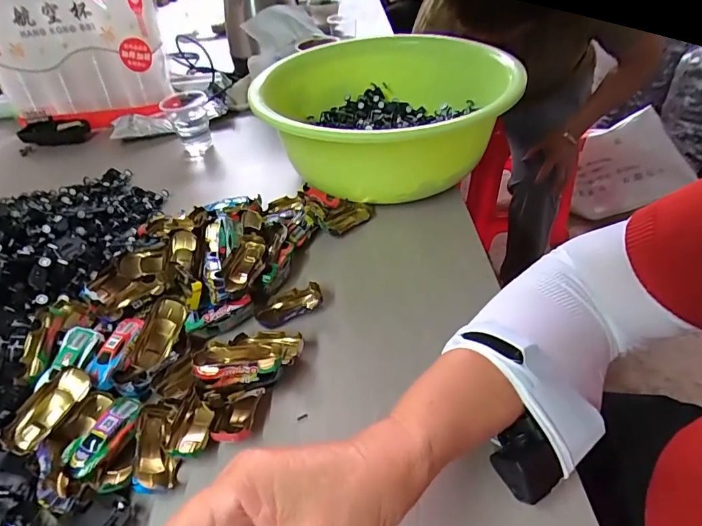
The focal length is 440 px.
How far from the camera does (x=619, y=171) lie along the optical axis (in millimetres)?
1482

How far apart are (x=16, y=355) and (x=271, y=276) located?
21.8cm

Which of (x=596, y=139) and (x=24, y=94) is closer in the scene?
(x=24, y=94)

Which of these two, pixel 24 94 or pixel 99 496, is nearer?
pixel 99 496

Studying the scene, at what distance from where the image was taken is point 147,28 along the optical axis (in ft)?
2.368

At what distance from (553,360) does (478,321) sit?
0.175 feet

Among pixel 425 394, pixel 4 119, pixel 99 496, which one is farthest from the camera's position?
pixel 4 119

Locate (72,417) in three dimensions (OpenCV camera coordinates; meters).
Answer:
(-0.211, 0.117, 0.331)

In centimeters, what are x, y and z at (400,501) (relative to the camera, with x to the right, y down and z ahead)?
(2.4, 11.3, 20.8)

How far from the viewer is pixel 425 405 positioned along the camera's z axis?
0.242 m

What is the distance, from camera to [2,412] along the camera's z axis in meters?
0.345

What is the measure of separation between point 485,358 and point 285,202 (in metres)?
0.346

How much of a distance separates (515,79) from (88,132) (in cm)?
67.7

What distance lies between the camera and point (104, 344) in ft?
1.176

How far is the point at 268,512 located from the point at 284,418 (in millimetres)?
141

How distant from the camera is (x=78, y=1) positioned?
67.9 cm

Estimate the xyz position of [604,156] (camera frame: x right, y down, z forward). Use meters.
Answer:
(0.873, -0.367, 1.508)

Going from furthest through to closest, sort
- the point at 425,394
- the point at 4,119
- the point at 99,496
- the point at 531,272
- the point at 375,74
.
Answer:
the point at 4,119 > the point at 375,74 > the point at 531,272 > the point at 99,496 > the point at 425,394

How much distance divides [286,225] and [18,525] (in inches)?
12.58

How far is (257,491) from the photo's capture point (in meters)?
0.194

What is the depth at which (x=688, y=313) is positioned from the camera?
0.936ft

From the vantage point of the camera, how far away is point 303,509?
19.2 cm

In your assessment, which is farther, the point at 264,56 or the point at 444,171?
the point at 264,56
